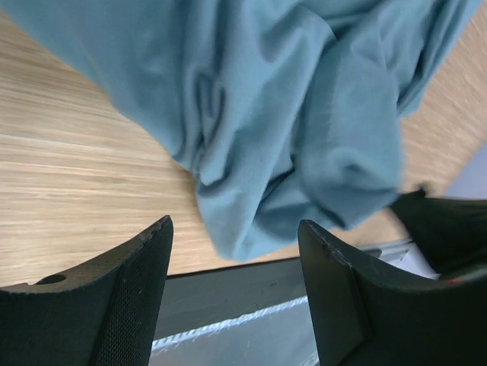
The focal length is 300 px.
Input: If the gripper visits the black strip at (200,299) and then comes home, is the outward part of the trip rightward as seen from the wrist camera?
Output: No
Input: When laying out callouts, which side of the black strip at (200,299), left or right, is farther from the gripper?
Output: Left
